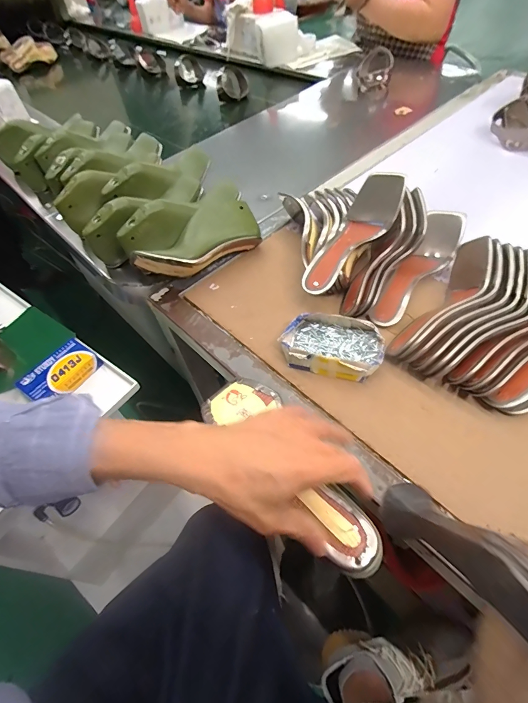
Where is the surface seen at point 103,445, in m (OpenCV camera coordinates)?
(-0.117, 0.069, 0.262)

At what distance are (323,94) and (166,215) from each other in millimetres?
1247

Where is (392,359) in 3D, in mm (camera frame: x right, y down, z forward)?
(170, 11, 474)

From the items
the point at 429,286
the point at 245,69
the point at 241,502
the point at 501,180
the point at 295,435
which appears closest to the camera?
the point at 241,502

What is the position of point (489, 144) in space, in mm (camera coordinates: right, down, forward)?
(493, -453, 786)

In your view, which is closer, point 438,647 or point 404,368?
point 404,368

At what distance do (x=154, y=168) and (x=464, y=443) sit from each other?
0.700 meters

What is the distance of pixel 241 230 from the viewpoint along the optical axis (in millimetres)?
607

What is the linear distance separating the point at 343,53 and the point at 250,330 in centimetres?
128.9

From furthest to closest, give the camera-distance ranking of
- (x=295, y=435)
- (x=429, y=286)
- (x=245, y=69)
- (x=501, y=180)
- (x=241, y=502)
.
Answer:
(x=245, y=69) > (x=501, y=180) > (x=429, y=286) > (x=295, y=435) > (x=241, y=502)

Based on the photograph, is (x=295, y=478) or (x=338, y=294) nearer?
(x=295, y=478)

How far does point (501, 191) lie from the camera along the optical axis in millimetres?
708

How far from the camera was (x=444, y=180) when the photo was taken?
0.731 m

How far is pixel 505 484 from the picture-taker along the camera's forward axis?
1.204 ft

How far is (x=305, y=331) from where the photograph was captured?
512mm

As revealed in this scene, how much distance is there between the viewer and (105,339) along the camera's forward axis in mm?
1596

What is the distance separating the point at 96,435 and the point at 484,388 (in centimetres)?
40.0

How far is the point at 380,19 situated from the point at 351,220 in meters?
1.022

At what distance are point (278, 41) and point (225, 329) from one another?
1.238 metres

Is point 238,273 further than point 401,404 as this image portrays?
Yes

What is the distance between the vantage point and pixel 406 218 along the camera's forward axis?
0.532 meters

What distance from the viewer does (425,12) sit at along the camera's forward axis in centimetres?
109.7

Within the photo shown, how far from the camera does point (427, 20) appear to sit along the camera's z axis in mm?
1113
